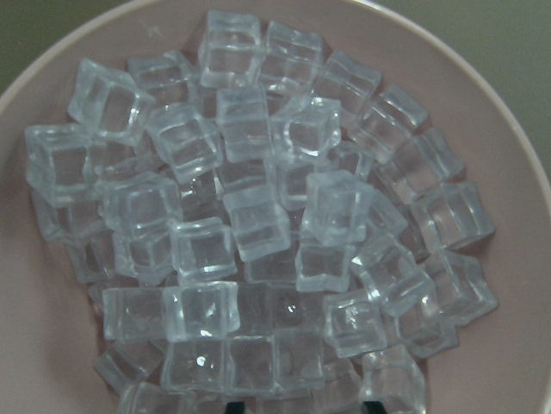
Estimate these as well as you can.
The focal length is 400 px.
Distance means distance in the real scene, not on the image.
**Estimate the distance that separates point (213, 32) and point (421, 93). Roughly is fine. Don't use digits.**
Nine centimetres.

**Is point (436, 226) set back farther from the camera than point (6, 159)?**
Yes.

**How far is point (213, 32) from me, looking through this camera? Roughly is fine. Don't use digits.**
Sixteen centimetres.

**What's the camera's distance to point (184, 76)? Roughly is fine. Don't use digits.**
Sixteen centimetres.

